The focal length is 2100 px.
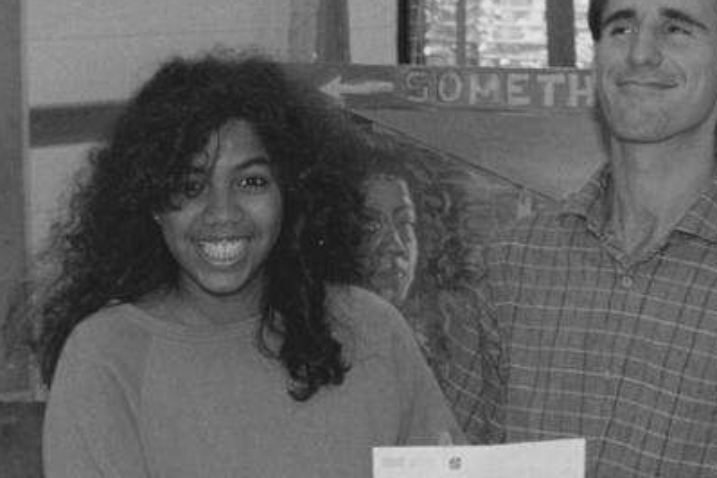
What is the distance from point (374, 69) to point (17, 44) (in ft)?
2.81

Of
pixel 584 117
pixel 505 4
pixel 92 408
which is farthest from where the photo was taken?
pixel 505 4

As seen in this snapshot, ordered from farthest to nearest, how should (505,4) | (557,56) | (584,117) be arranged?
(505,4), (557,56), (584,117)

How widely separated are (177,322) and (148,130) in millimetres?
224

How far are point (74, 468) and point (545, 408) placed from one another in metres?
0.53

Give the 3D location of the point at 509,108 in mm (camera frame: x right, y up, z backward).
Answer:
(295, 255, -4102)

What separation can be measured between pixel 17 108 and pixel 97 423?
241cm

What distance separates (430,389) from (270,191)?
295 millimetres

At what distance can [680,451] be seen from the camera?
7.56 ft

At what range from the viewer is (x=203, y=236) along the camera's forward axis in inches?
93.7

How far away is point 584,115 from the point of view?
4049mm

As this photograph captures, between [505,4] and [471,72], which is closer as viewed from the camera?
[471,72]

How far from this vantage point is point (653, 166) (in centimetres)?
241

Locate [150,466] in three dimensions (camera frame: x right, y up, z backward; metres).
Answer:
(-0.23, -0.25, -2.29)

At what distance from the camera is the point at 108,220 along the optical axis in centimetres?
246

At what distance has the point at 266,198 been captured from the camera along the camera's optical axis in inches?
95.5

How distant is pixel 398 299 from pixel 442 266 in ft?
0.37

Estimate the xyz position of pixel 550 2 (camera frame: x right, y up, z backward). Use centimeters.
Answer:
(44, 54, -483)

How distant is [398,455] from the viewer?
89.6 inches

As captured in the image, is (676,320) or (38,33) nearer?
(676,320)

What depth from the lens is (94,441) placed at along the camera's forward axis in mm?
2262

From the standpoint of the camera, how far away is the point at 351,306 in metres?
2.47

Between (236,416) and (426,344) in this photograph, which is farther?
(426,344)
